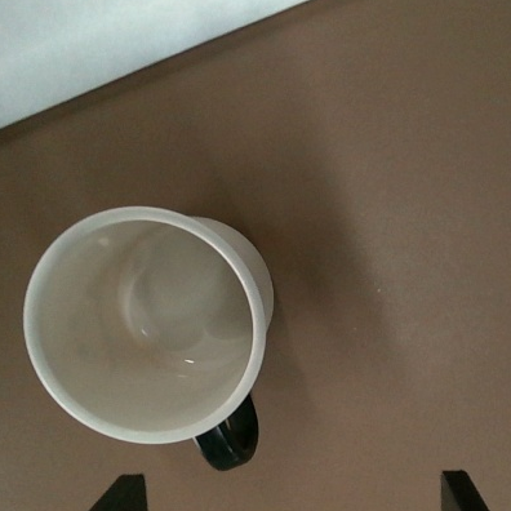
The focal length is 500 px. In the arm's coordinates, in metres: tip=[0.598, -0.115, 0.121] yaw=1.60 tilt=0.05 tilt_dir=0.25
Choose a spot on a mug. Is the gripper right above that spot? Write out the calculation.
Mug: at (149, 301)
Where the gripper would land: (305, 367)
Offset right in the image ≈ -0.087 m
Offset up in the image ≈ 0.040 m
Image right, in the arm's axes = (cos(yaw), sin(yaw)) = (cos(1.60), sin(1.60)) = (-0.029, 1.000)
Image up, in the arm's axes = (-sin(yaw), cos(yaw)) = (-1.000, -0.029)
Move = offset right × image right + offset up × image up = -0.087 × (-0.029, 1.000) + 0.040 × (-1.000, -0.029) = (-0.037, -0.088) m
Target = tip + move = (0.598, -0.115) + (-0.037, -0.088) = (0.561, -0.203) m
Distance to move = √((-0.037)² + (-0.088)²) = 0.095 m
Lined up (within 0.02 m)? 0.095 ≥ 0.02, so no
